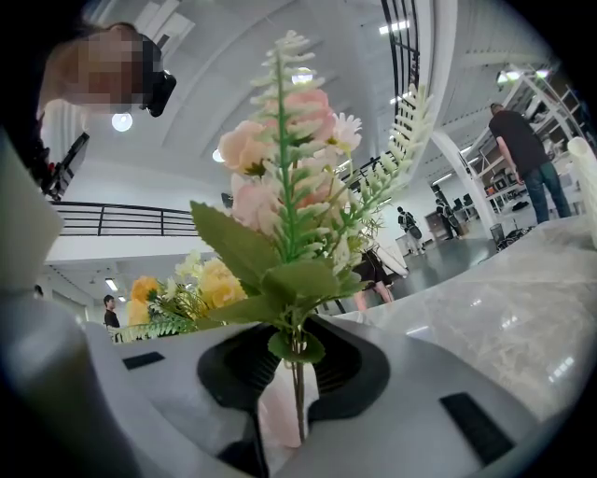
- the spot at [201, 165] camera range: 362.5cm
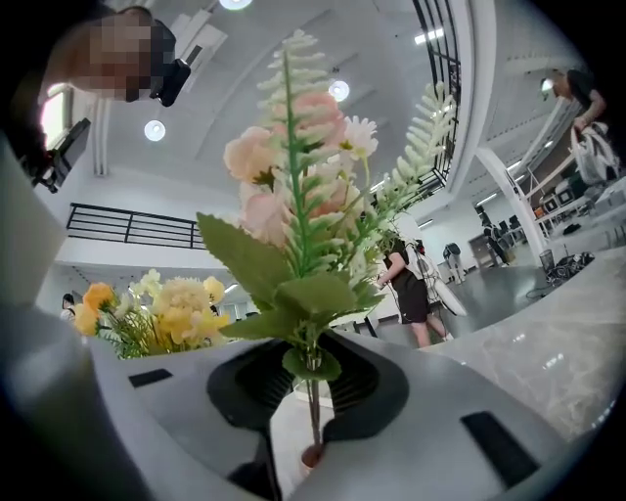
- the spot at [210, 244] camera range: 7.3cm
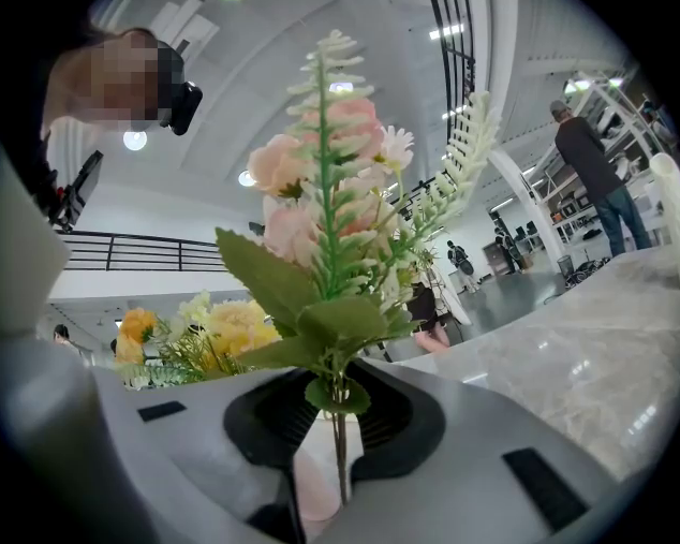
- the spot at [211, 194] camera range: 331.2cm
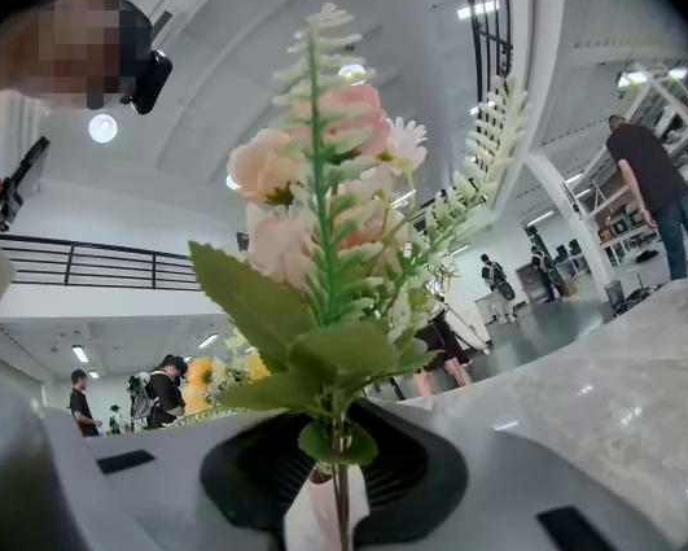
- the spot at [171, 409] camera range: 109.8cm
